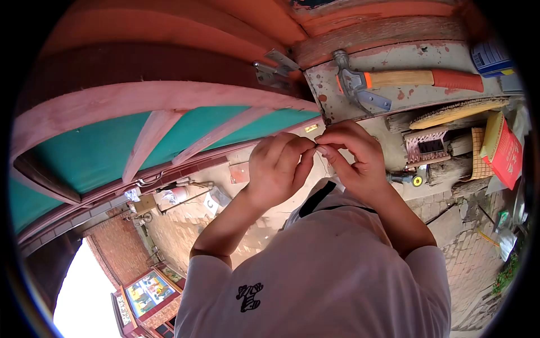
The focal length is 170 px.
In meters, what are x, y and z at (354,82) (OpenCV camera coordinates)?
(0.119, -0.133, 0.202)

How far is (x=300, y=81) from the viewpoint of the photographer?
0.963 feet

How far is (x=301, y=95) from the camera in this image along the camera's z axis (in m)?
0.300

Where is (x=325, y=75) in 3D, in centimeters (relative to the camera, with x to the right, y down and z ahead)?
(9.1, -16.8, 24.8)

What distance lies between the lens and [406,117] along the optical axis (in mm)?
819

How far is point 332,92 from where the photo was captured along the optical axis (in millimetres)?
252

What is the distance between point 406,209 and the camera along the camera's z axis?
0.226 m

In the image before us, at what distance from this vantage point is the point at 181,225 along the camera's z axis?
451.9cm

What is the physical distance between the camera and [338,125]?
0.199m

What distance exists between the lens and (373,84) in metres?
0.192

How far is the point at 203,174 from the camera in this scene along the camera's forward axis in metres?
2.245
